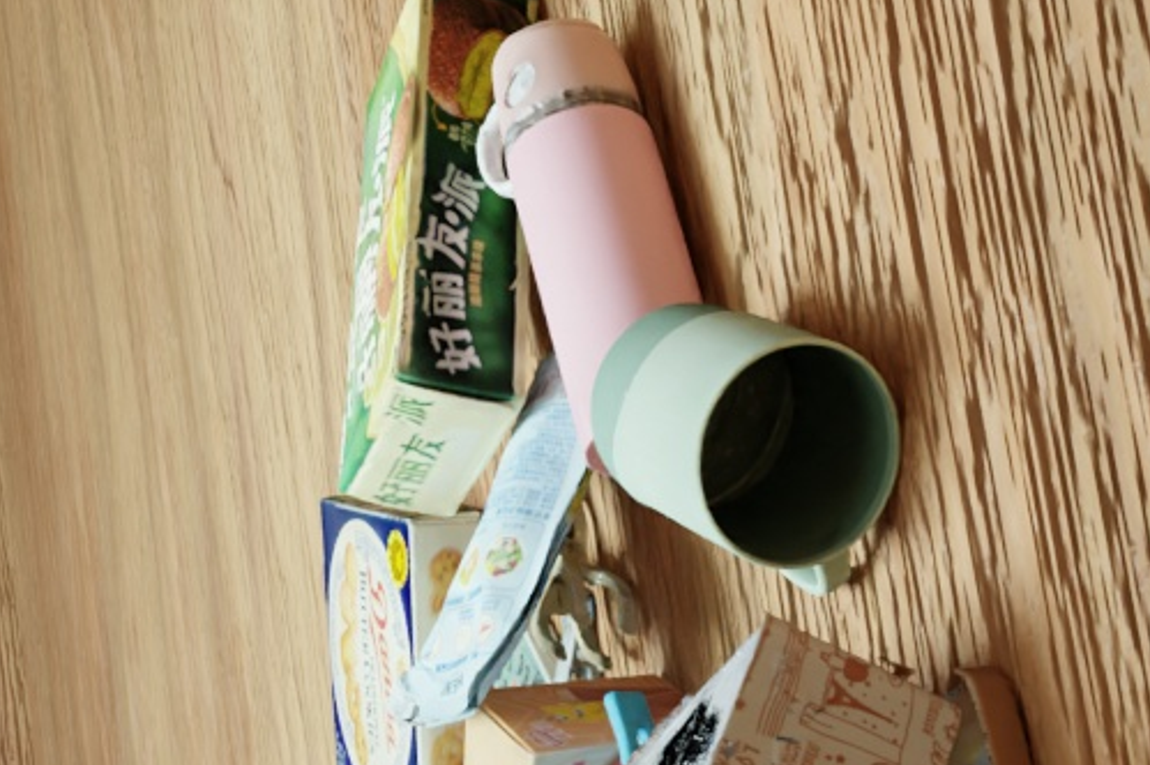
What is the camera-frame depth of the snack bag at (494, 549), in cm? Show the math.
Edges: (560, 375), (413, 725)
Physical span across the line of sight ≈ 16.8 cm
Apparent span = √((560 − 413)² + (725 − 375)²) = 380 px
Focal length ≈ 2110 px
Depth = focal length × physical span / apparent span = 2110 × 16.8 / 380 = 93.3 cm
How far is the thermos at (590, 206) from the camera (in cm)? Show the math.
Edges: (553, 19), (587, 444)
Physical span across the line of sight ≈ 18.2 cm
Apparent span = √((587 − 553)² + (444 − 19)²) = 426 px
Depth = focal length × physical span / apparent span = 2110 × 18.2 / 426 = 90.1 cm
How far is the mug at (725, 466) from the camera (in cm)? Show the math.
Edges: (603, 358), (890, 499)
Physical span across the line of sight ≈ 12.0 cm
Apparent span = √((890 − 603)² + (499 − 358)²) = 320 px
Depth = focal length × physical span / apparent span = 2110 × 12.0 / 320 = 79.1 cm
